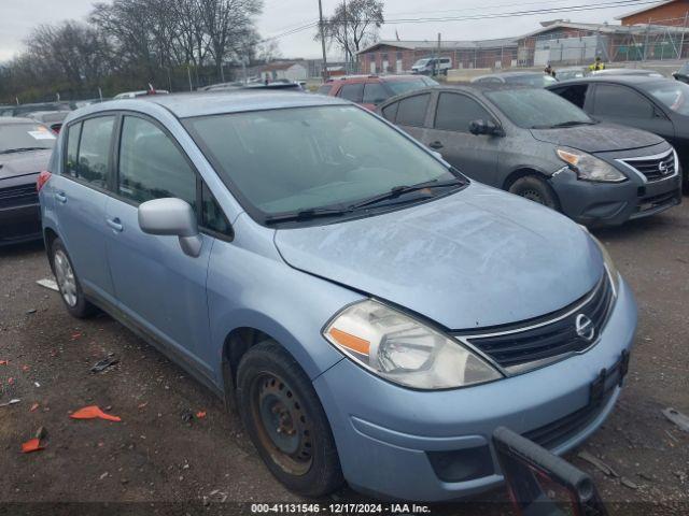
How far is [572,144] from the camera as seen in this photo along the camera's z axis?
5.89m

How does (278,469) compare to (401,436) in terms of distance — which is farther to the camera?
(278,469)

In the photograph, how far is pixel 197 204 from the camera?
113 inches

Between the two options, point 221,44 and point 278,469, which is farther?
point 221,44

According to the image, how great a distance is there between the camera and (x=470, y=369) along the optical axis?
2.04 metres

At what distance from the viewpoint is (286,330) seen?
2.26 meters

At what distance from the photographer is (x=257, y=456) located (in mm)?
2891

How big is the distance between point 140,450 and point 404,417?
1.70m

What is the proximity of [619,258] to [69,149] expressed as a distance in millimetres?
4944

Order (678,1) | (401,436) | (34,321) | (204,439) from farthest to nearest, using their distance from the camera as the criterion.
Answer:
(678,1), (34,321), (204,439), (401,436)

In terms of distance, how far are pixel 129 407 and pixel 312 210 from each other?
1745 mm

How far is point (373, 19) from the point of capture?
58.9 m

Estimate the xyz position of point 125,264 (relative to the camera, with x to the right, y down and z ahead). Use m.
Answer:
(-1.34, 0.04, 3.48)

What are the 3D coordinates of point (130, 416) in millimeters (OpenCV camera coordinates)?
(-1254, 932, 3336)

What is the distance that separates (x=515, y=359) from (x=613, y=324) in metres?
0.66

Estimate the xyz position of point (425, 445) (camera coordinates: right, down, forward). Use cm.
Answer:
(29, 66, 200)

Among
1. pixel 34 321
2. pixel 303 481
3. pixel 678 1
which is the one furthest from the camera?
pixel 678 1

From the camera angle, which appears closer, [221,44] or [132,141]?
[132,141]

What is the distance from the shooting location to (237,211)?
2668 mm

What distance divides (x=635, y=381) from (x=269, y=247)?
2.32 meters

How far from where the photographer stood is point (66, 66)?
53031mm

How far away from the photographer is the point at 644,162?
5883mm

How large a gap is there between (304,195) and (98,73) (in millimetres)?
56905
